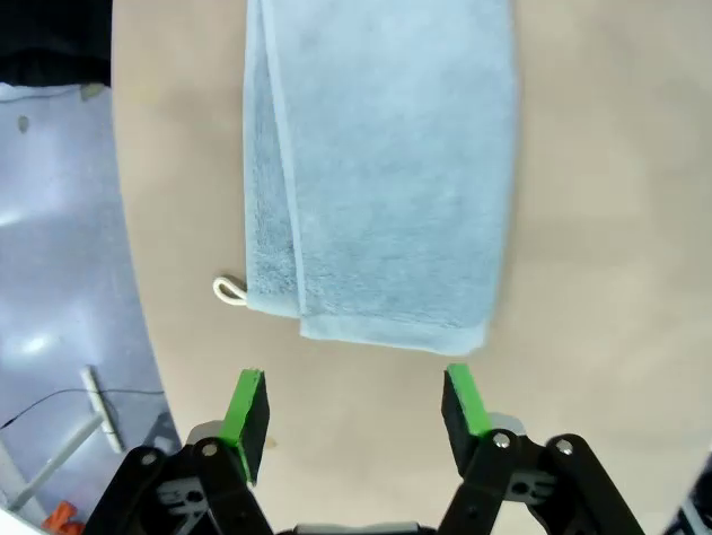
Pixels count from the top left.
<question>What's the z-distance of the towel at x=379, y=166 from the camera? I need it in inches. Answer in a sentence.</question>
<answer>From where the picture was taken, the towel at x=379, y=166 is about 10.5 inches away.</answer>
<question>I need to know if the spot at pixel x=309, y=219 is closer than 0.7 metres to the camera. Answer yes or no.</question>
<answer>Yes.</answer>
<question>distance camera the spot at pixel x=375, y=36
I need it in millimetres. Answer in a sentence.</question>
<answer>Measured from the camera, the spot at pixel x=375, y=36 is 238 millimetres away.</answer>
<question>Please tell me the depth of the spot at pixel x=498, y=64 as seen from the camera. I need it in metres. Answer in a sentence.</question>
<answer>The depth of the spot at pixel x=498, y=64 is 0.234 metres.</answer>
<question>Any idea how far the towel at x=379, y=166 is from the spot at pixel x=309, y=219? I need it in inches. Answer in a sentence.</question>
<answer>The spot at pixel x=309, y=219 lies at a distance from the towel at x=379, y=166 of about 2.4 inches.</answer>
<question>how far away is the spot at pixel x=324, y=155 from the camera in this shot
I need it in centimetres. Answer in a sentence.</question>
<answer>The spot at pixel x=324, y=155 sits 26.9 centimetres from the camera.</answer>
